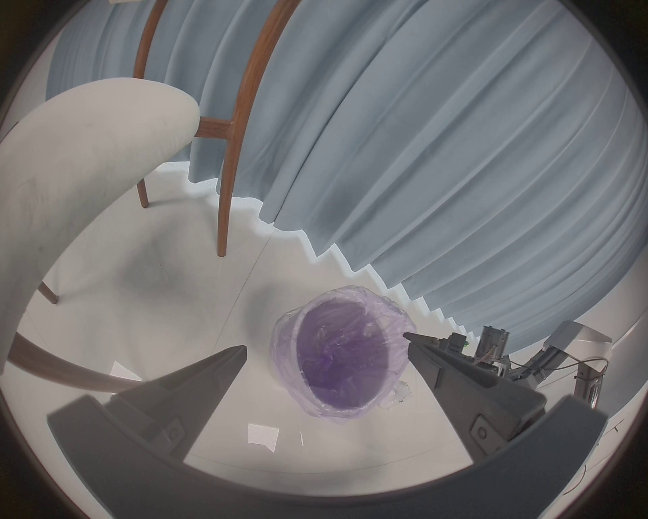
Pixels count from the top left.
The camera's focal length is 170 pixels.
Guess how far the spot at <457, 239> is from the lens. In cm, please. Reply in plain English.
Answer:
In camera coordinates, the spot at <457, 239> has a depth of 54.4 centimeters.
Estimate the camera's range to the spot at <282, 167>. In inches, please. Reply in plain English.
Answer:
The spot at <282, 167> is at a depth of 18.5 inches.
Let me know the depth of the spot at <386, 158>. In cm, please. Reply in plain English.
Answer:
Along the camera's viewing axis, the spot at <386, 158> is 41.4 centimeters out.
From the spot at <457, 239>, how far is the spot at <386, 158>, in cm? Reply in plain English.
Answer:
The distance of the spot at <457, 239> from the spot at <386, 158> is about 39.9 centimeters.
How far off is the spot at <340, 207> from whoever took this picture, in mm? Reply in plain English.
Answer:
The distance from the camera to the spot at <340, 207> is 564 millimeters.
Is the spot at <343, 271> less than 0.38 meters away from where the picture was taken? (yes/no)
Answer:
No.
